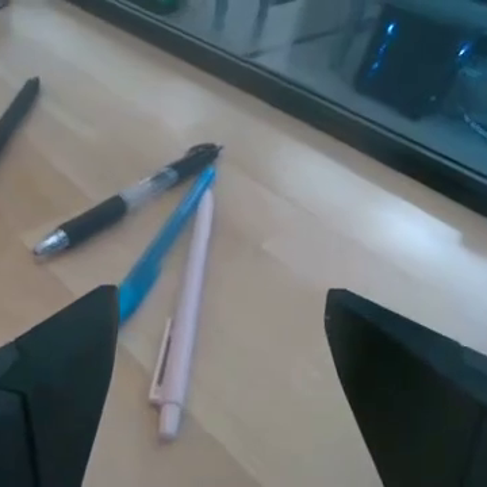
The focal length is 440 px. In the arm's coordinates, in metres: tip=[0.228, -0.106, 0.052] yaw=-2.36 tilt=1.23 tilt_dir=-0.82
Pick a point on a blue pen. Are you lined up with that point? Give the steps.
Blue pen: pixel (135, 286)
Going straight down, the gripper lands at: (192, 444)
Gap right in the image ≈ -0.026 m
Gap up in the image ≈ 0.069 m
Image right, in the arm's axes = (cos(yaw), sin(yaw)) = (cos(-2.36), sin(-2.36)) = (-0.710, -0.704)
Image up, in the arm's axes = (-sin(yaw), cos(yaw)) = (0.704, -0.710)
Move = gap right × image right + gap up × image up = -0.026 × (-0.710, -0.704) + 0.069 × (0.704, -0.710) = (0.067, -0.031) m
New position = tip + move = (0.228, -0.106) + (0.067, -0.031) = (0.295, -0.137) m
Length of the move = √(0.067² + (-0.031)²) = 0.074 m
Lined up (within 0.02 m)? 0.074 ≥ 0.02, so no
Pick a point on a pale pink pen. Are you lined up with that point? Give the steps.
Pale pink pen: pixel (169, 387)
Going straight down, the gripper lands at: (192, 444)
Gap right in the image ≈ -0.009 m
Gap up in the image ≈ 0.020 m
Image right, in the arm's axes = (cos(yaw), sin(yaw)) = (cos(-2.36), sin(-2.36)) = (-0.710, -0.704)
Image up, in the arm's axes = (-sin(yaw), cos(yaw)) = (0.704, -0.710)
Move = gap right × image right + gap up × image up = -0.009 × (-0.710, -0.704) + 0.020 × (0.704, -0.710) = (0.020, -0.008) m
New position = tip + move = (0.228, -0.106) + (0.020, -0.008) = (0.248, -0.114) m
Length of the move = √(0.020² + (-0.008)²) = 0.022 m
Lined up (within 0.02 m)? 0.022 ≥ 0.02, so no
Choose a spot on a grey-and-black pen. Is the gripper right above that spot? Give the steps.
Grey-and-black pen: pixel (106, 214)
Going straight down, the gripper lands at: (192, 444)
Gap right in the image ≈ -0.044 m
Gap up in the image ≈ 0.107 m
Image right, in the arm's axes = (cos(yaw), sin(yaw)) = (cos(-2.36), sin(-2.36)) = (-0.710, -0.704)
Image up, in the arm's axes = (-sin(yaw), cos(yaw)) = (0.704, -0.710)
Move = gap right × image right + gap up × image up = -0.044 × (-0.710, -0.704) + 0.107 × (0.704, -0.710) = (0.107, -0.045) m
New position = tip + move = (0.228, -0.106) + (0.107, -0.045) = (0.335, -0.151) m
Length of the move = √(0.107² + (-0.045)²) = 0.116 m
Lined up (within 0.02 m)? 0.116 ≥ 0.02, so no
